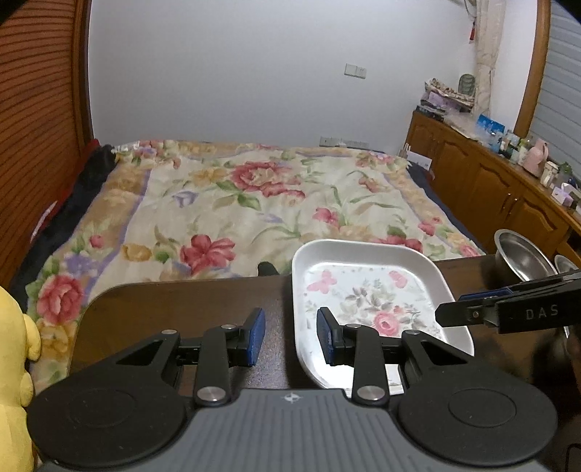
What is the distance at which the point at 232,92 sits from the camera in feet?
5.167

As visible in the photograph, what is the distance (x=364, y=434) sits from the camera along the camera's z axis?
4.6 cm

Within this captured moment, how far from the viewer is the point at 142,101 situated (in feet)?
4.730

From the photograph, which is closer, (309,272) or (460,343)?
(460,343)

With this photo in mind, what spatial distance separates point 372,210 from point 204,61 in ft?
4.873

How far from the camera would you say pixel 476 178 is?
53.43 inches

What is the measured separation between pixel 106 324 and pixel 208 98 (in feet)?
5.994

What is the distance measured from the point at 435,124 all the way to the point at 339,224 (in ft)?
4.967

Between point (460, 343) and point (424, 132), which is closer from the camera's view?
point (460, 343)

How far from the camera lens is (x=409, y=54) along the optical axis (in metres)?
1.537

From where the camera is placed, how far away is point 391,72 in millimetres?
1633

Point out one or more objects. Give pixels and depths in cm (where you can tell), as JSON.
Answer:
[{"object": "dark wooden table", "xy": [163, 305], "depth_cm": 19.7}, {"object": "white floral rectangular plate", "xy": [367, 290], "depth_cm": 23.2}, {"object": "yellow plush toy", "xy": [14, 363]}, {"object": "floral quilt", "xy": [254, 195], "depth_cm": 84.9}]

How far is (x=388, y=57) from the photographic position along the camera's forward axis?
1550 mm

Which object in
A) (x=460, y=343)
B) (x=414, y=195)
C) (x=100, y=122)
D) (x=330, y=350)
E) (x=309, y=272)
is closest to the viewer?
(x=330, y=350)

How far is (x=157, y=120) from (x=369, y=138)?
162.1 centimetres

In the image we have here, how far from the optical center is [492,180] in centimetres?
123.6

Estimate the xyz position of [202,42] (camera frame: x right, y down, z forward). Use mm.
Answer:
(-599, -1362, 1285)

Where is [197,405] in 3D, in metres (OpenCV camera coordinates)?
(-0.024, 0.038, 0.056)
